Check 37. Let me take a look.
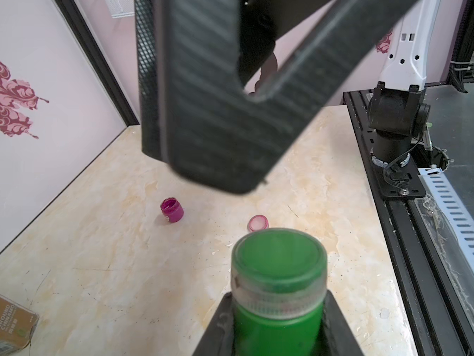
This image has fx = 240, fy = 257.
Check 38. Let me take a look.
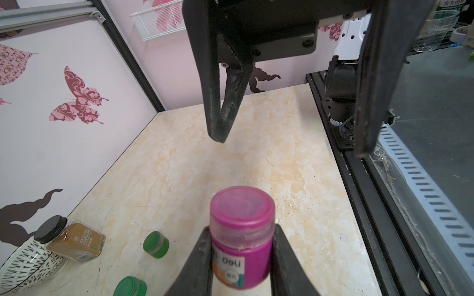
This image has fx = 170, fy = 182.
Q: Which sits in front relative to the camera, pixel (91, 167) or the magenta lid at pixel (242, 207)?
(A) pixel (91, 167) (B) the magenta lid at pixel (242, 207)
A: (B)
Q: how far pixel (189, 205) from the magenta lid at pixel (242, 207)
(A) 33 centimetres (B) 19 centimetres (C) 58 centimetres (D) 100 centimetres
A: (A)
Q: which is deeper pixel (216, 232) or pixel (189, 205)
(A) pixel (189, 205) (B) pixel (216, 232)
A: (A)
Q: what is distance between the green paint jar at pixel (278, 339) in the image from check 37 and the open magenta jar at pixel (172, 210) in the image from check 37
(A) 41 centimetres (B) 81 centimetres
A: (A)
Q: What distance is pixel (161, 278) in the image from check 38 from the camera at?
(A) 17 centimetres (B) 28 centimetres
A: (B)
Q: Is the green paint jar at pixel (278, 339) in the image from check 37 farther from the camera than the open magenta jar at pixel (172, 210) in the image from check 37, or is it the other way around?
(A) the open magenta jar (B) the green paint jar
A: (A)
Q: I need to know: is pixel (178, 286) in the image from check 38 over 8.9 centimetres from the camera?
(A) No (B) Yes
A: (A)
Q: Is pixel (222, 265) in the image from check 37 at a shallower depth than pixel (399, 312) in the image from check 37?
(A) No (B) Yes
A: (A)
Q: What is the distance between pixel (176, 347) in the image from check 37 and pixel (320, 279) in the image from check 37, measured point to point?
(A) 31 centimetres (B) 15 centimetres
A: (A)
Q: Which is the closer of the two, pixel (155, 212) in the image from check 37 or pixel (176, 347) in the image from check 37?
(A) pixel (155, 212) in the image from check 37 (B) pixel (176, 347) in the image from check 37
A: (B)
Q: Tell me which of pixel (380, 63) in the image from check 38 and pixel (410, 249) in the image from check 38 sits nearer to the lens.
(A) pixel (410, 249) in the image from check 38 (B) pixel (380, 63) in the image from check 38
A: (B)
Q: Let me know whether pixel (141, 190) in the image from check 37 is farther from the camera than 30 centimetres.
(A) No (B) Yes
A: (B)
